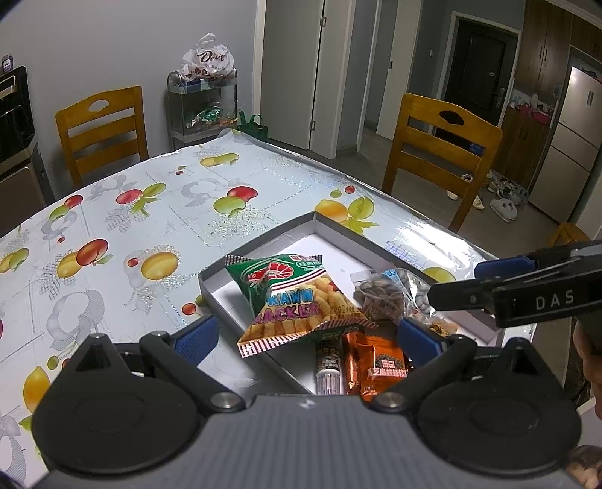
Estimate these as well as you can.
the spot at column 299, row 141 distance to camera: 2.64m
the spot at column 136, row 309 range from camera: 0.28m
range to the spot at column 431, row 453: 0.04m
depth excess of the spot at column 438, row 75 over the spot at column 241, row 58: 1.62m
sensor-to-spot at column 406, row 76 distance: 2.62m
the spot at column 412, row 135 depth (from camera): 1.00m
